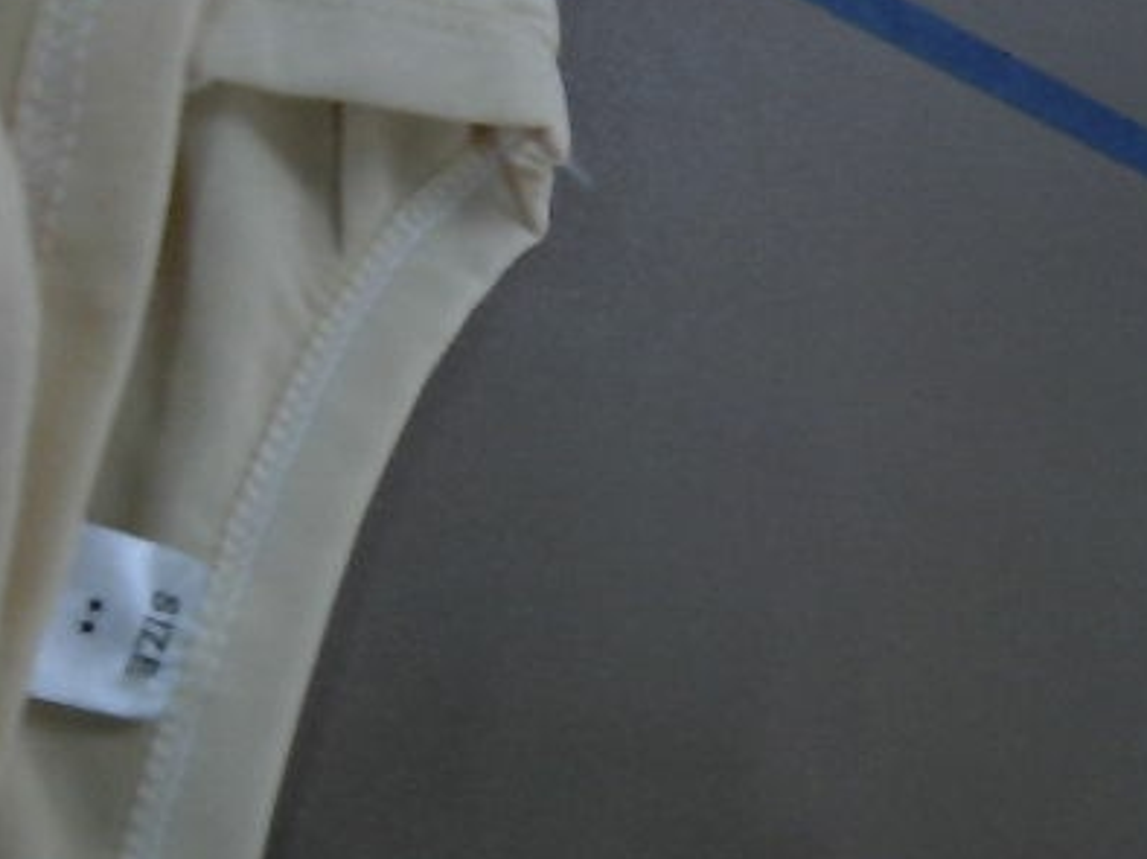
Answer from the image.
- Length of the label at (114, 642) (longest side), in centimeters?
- about 2.1 cm
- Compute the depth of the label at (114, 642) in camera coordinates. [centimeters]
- about 15.9 cm
